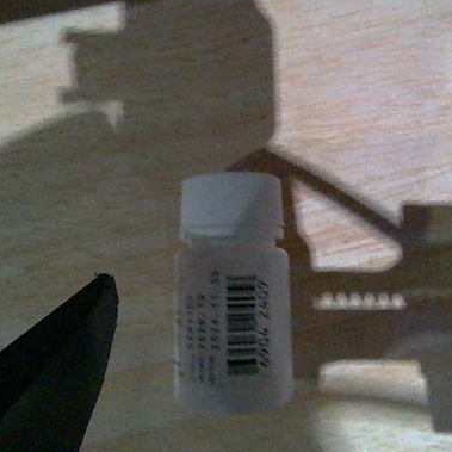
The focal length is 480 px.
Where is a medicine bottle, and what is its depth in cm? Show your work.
Position in the image: (233, 270)
Edge pixels: (175, 293), (289, 293)
Size in pixels = 289 - 175 = 114 px
True size ~ 2.7 cm
Depth = focal length * true size / size in pixels = 480 * 2.7 / 114 = 11.4 cm
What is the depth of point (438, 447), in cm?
12.8
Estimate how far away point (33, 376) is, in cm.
7.0
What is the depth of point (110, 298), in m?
0.097
